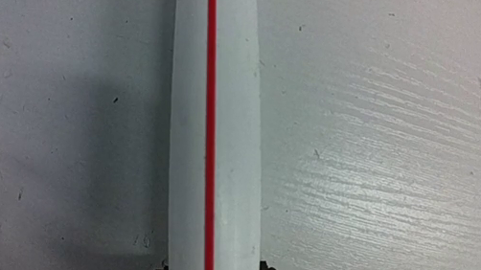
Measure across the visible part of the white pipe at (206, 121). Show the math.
True size ≈ 2.8 cm
Edges: (171, 121), (259, 121)
Apparent size = 259 − 171 = 88 px
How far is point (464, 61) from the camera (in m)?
0.106
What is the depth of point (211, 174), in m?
0.097
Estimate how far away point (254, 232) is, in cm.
9.6
